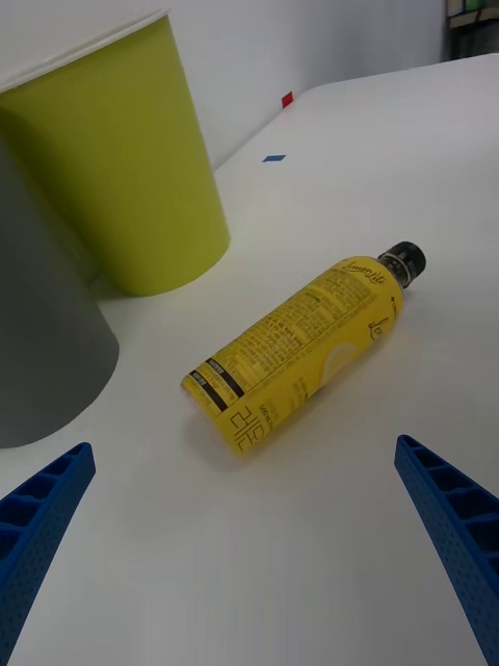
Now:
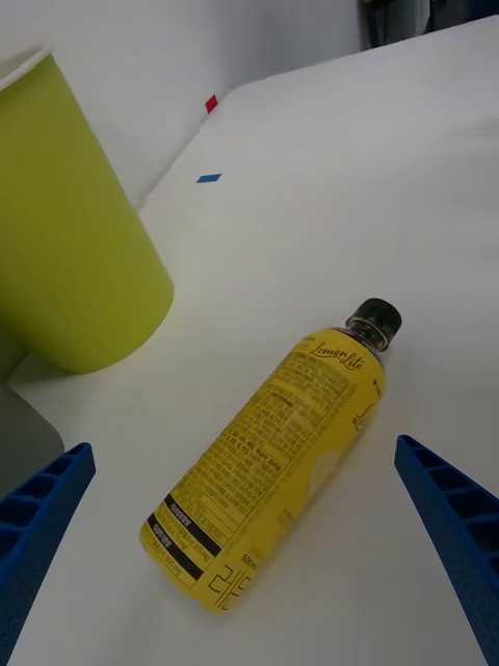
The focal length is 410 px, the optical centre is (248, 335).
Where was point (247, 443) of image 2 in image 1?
[278, 324]
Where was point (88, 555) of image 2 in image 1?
[129, 421]
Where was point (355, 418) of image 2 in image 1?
[370, 324]
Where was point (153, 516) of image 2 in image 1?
[194, 371]
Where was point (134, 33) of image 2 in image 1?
[230, 26]
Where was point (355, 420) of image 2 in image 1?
[370, 326]
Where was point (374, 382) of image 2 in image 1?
[392, 298]
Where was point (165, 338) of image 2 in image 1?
[218, 275]
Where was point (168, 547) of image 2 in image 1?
[203, 385]
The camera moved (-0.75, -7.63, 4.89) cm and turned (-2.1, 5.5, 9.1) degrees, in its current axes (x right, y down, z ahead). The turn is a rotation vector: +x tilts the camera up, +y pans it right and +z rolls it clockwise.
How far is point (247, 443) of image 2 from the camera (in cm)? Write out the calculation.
In image 1: (278, 324)
Lens distortion: small
Corrected for the turn = (278, 324) rotated by (2.1, -5.5, -9.1) degrees = (235, 308)
Shift in y = 308 - 443 = -135 px
Pixels from centre = 308 - 335 = -27 px
Depth = (focal length * move down - pixels from centre * move ahead) / shift = (410 * (-7.63) - (-27) * 4.89) / (-135) = (-3128.3 - (-132.03)) / (-135) = -2996.27 / (-135) = 22.2 cm
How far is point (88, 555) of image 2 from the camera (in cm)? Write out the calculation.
In image 1: (129, 421)
Lens distortion: small
Corrected for the turn = (129, 421) rotated by (2.1, -5.5, -9.1) degrees = (101, 429)
Shift in y = 429 - 555 = -126 px
Pixels from centre = 429 - 335 = 94 px
Depth = (focal length * move down - pixels from centre * move ahead) / shift = (410 * (-7.63) - 94 * 4.89) / (-126) = (-3128.3 - 459.66) / (-126) = -3587.96 / (-126) = 28.5 cm
